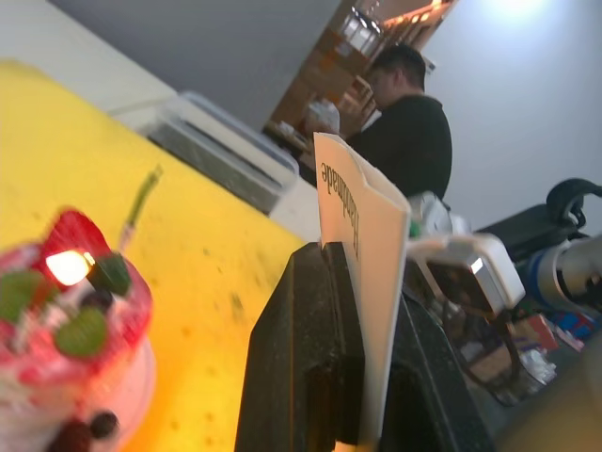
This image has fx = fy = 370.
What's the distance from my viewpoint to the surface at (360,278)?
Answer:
It's 6.3 centimeters away.
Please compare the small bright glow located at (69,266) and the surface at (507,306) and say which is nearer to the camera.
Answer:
The small bright glow located at (69,266) is nearer the lens.
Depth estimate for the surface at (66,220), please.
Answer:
18.6 centimeters, roughly.
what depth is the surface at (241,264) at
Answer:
Maybe 39.1 centimeters.
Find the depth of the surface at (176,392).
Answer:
24.5 centimeters or so.
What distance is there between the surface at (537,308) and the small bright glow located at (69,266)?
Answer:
They're about 38.2 centimeters apart.
